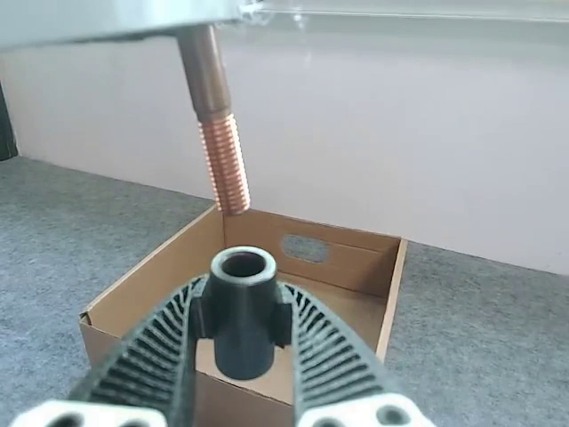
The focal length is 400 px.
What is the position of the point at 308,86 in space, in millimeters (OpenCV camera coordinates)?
(20, -146, 462)

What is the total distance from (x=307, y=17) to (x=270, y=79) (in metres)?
0.08

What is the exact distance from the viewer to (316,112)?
47.0 cm

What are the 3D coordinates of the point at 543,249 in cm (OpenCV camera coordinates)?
(26.8, 3.8, 42.7)

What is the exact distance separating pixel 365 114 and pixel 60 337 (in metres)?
0.37

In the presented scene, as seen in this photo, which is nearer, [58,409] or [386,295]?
[58,409]

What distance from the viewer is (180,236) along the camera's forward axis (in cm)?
35.1

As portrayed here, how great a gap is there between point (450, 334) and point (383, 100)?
245 millimetres

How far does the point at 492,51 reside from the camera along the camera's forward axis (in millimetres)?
373

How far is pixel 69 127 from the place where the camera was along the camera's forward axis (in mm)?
657

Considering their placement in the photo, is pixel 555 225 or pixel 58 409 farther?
pixel 555 225

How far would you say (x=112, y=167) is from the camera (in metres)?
0.65

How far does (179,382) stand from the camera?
84mm

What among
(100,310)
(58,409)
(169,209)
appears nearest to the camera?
(58,409)

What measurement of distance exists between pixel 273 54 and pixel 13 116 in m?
0.53

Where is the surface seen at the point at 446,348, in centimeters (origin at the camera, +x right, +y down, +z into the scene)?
(12.9, 11.2, 33.5)

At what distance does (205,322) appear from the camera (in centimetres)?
11.2

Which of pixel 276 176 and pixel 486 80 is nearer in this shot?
pixel 486 80

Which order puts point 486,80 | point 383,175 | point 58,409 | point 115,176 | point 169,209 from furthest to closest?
point 115,176, point 169,209, point 383,175, point 486,80, point 58,409

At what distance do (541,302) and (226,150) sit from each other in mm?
397

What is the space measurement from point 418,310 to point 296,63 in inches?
11.65

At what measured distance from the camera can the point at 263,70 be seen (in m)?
0.48

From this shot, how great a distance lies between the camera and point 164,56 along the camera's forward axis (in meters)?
0.53
